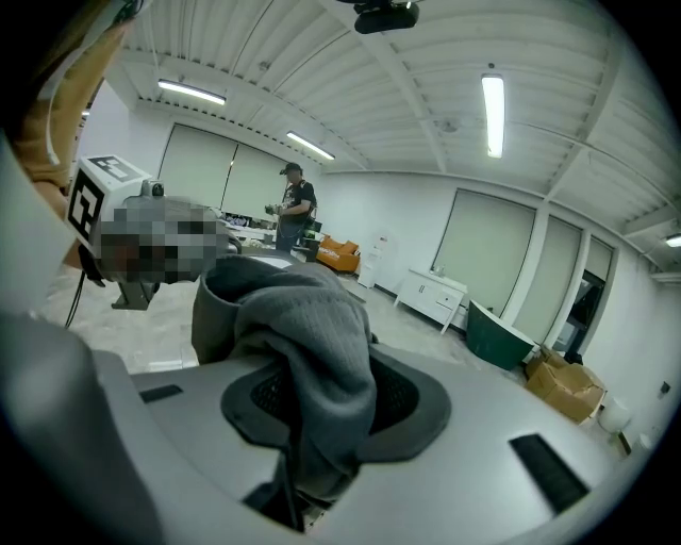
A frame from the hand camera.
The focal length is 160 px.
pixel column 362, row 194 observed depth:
3964 millimeters
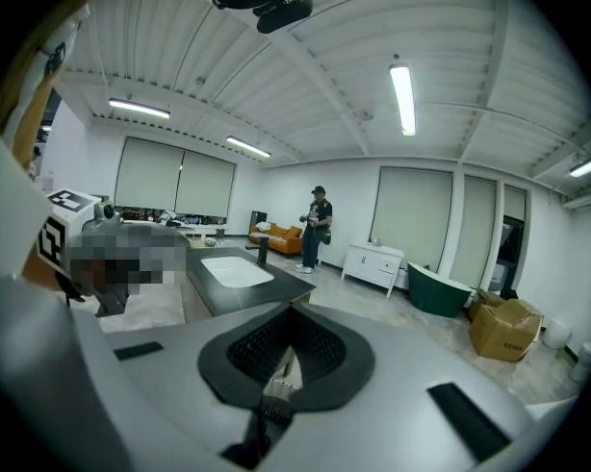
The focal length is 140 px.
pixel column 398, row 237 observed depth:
2648 millimeters
